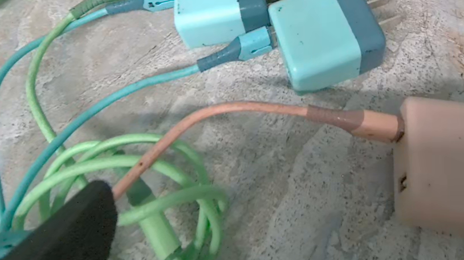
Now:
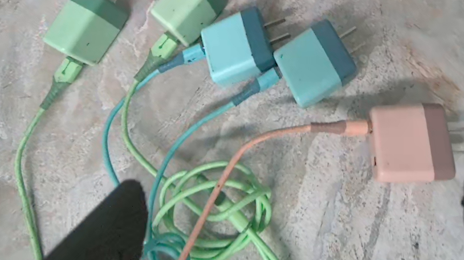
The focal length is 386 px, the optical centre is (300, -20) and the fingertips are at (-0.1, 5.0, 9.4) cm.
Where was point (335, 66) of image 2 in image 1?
[356, 33]
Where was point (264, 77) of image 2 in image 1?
[249, 36]
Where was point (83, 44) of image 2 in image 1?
out of view
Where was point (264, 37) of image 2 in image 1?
out of view
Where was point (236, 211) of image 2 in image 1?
[157, 213]
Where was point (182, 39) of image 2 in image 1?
out of view
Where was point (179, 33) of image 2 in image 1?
out of view
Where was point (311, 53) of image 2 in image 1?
[323, 10]
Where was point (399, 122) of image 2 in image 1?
[449, 123]
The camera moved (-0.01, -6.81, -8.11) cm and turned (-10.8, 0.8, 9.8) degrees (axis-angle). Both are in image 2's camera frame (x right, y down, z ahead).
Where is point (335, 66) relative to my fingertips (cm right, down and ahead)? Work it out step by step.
Match in image 1: (356, 33)
Lens distortion: small
Corrected for the turn = (356, 33) rotated by (10.8, -0.8, -9.8) degrees = (352, -50)
Disparity in y = -50 - 66 = -116 px
Pixels from centre = -50 - (-20) = -30 px
Depth = (focal length * move down - pixels from centre * move ahead) / disparity = (386 * (-6.81) - (-30) * (-8.11)) / (-116) = (-2628.66 - 243.3) / (-116) = -2871.96 / (-116) = 24.8 cm
Right of the camera: about 2.2 cm
Down from the camera: about 5.1 cm
Offset = (right, down, depth) - fingertips = (2.2, 5.1, 24.8) - (-0.1, 5.0, 9.4) = (2.3, 0.1, 15.4) cm
Between the fingers? no
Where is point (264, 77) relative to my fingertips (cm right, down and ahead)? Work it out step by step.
Match in image 1: (249, 36)
Lens distortion: small
Corrected for the turn = (249, 36) rotated by (10.8, -0.8, -9.8) degrees = (248, -29)
Disparity in y = -29 - 77 = -106 px
Pixels from centre = -29 - (-20) = -9 px
Depth = (focal length * move down - pixels from centre * move ahead) / disparity = (386 * (-6.81) - (-9) * (-8.11)) / (-106) = (-2628.66 - 72.99) / (-106) = -2701.65 / (-106) = 25.5 cm
Right of the camera: about -2.4 cm
Down from the camera: about 6.0 cm
Offset = (right, down, depth) - fingertips = (-2.4, 6.0, 25.5) - (-0.1, 5.0, 9.4) = (-2.3, 1.0, 16.1) cm
Between the fingers? no
